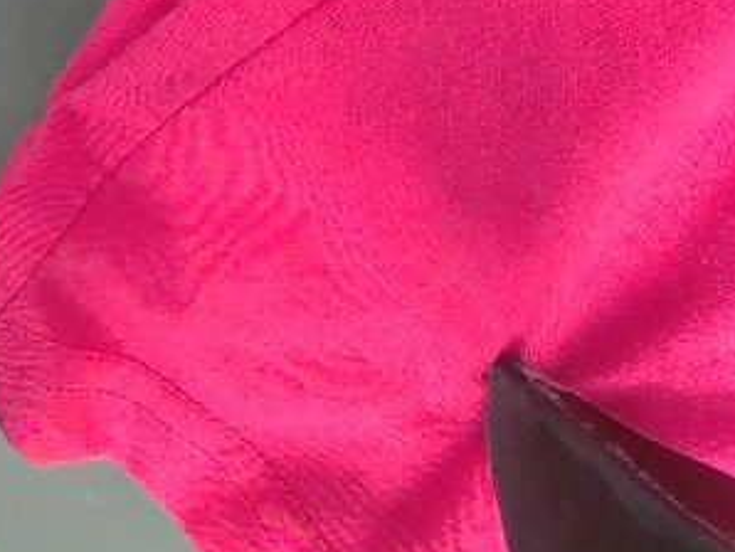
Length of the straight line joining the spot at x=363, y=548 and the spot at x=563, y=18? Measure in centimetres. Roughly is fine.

9 cm.

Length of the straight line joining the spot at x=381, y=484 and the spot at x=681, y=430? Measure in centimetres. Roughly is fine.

4 cm.

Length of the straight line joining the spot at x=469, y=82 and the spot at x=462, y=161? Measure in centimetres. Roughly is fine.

1 cm.

